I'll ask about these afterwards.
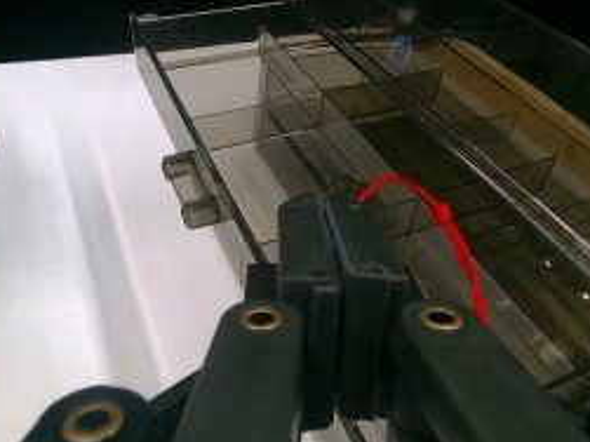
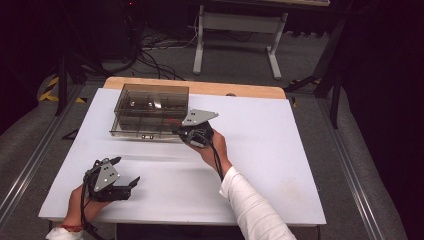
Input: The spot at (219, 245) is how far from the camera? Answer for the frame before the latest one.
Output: Approximately 26.9 centimetres.
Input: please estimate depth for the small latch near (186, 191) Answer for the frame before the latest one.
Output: Approximately 17.4 centimetres.
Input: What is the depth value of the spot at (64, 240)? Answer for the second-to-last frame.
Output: Approximately 25.8 centimetres.
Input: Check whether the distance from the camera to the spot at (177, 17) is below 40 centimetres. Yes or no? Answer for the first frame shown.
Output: Yes.
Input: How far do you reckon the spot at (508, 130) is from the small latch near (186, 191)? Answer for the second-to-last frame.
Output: Approximately 20.2 centimetres.
